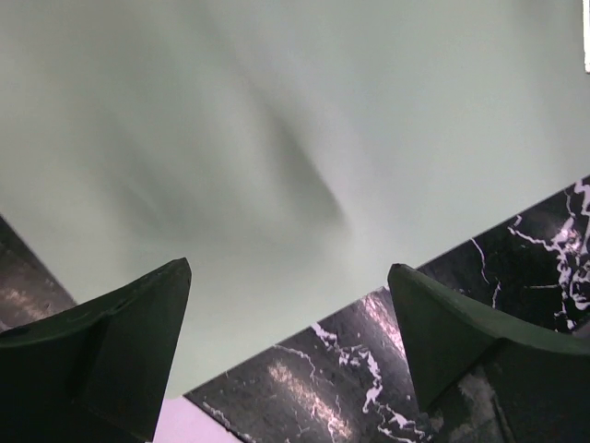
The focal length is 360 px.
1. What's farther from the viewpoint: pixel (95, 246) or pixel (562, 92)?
pixel (562, 92)
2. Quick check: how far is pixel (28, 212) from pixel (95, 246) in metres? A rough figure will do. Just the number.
0.03
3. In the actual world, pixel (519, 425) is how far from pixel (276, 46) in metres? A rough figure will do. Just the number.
0.15
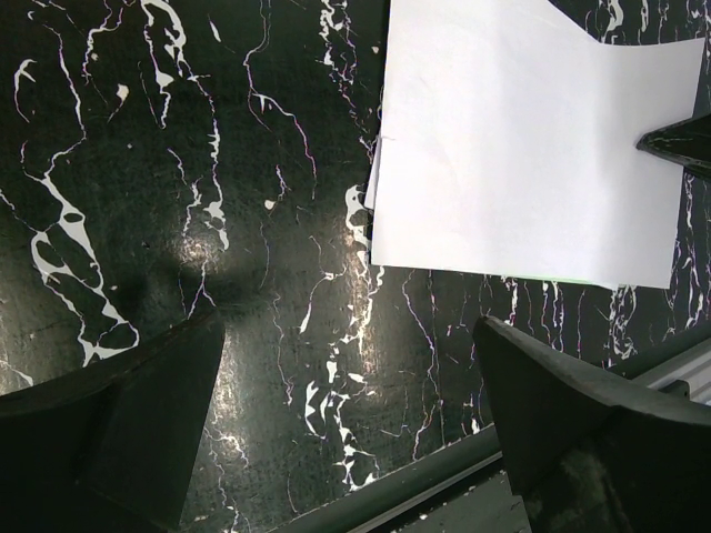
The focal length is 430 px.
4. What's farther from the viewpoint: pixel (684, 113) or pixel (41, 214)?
pixel (684, 113)
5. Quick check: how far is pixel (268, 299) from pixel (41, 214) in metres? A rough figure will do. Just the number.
0.12
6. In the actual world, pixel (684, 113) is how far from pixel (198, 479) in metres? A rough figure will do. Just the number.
0.59
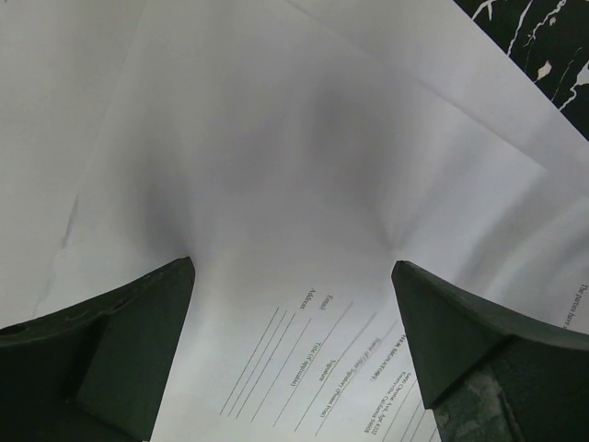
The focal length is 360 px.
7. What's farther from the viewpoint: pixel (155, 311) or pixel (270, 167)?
pixel (270, 167)
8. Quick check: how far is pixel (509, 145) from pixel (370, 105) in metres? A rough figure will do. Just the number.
0.07
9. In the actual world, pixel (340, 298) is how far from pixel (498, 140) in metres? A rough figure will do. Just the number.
0.10
